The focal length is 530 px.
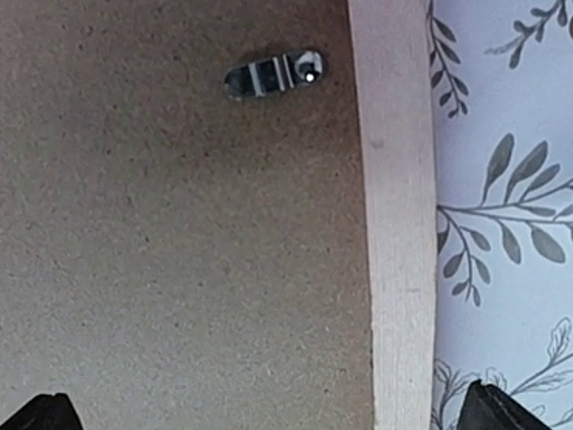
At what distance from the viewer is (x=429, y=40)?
11.9 centimetres

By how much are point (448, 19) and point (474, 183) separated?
4.1 cm

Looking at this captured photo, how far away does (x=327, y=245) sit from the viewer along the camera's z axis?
0.130m

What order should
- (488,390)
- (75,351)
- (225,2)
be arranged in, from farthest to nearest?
1. (75,351)
2. (225,2)
3. (488,390)

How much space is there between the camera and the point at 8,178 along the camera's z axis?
14.1cm

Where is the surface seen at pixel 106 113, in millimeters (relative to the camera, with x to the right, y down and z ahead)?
(-46, -25, 128)

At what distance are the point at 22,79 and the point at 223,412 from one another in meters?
0.114

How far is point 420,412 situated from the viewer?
138mm

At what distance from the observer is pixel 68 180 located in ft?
0.449

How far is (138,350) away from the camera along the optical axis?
6.01 inches

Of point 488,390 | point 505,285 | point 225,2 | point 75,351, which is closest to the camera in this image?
point 488,390

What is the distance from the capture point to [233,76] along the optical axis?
11.6 centimetres

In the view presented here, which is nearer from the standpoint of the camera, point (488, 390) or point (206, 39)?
point (488, 390)

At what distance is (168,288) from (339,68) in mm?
75

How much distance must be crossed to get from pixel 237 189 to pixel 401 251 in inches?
1.66

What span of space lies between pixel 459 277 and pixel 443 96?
49 millimetres

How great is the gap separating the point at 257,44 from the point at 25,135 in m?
0.072

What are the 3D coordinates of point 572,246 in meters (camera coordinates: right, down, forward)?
(0.077, 0.010, 0.129)

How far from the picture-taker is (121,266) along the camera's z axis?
0.143 meters

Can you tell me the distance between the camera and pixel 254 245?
13.3 centimetres

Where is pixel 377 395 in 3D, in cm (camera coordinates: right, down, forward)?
(2.5, 5.1, 14.1)

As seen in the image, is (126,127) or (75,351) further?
(75,351)
